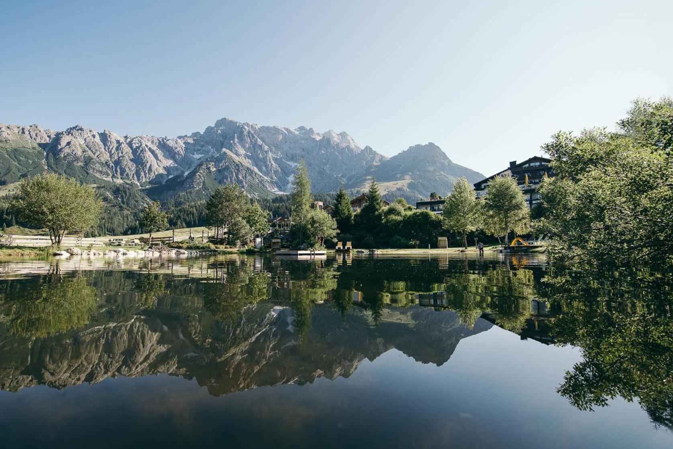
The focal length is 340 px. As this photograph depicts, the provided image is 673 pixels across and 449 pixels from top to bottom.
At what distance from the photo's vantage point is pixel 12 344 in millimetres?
7541

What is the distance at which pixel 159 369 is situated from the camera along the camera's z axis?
264 inches

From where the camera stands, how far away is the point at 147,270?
1155 inches

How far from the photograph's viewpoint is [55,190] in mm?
54549

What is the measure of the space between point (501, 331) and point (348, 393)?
6.27 metres

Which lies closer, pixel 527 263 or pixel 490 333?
pixel 490 333

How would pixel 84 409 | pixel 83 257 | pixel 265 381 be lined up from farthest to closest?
pixel 83 257 > pixel 265 381 > pixel 84 409

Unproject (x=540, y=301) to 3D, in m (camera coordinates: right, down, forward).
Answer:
(8.30, 3.19, 14.57)

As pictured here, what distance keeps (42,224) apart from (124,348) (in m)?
65.0

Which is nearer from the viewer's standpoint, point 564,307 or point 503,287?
point 564,307

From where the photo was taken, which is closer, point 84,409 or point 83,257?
point 84,409

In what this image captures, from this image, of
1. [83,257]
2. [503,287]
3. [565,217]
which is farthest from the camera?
[83,257]

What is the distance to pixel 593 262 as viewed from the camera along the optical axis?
22934 millimetres

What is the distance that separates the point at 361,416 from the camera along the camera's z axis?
5278 millimetres

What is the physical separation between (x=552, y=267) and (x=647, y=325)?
73.6ft

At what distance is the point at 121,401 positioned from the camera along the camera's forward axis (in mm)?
5401

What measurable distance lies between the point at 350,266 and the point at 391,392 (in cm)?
3202

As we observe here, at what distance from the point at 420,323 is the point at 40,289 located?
17.9 metres

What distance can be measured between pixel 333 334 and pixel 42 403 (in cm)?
631

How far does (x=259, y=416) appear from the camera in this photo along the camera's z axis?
505cm

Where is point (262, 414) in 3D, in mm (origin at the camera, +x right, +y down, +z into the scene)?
(-1143, 2903, 5116)

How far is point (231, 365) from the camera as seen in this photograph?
7054 millimetres

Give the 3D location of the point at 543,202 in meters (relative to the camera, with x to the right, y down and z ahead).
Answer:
(34.58, -3.66, 59.83)
